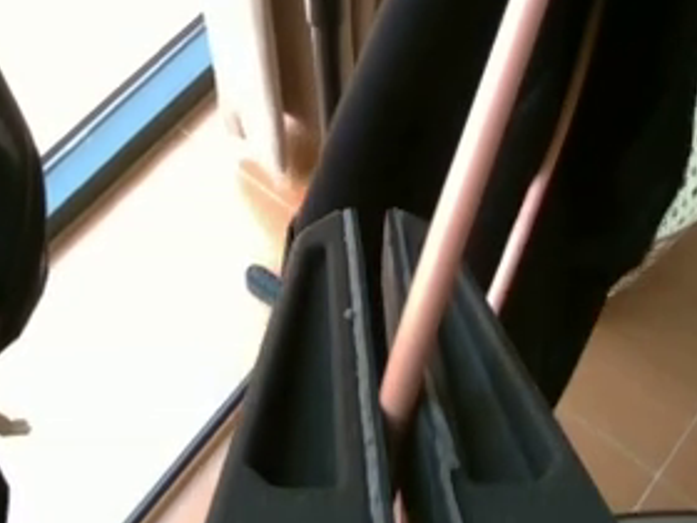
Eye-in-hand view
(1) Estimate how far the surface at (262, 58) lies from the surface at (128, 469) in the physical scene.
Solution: 0.64 meters
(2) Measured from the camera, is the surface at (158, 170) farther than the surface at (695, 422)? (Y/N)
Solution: Y
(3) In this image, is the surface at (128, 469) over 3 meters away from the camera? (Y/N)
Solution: N
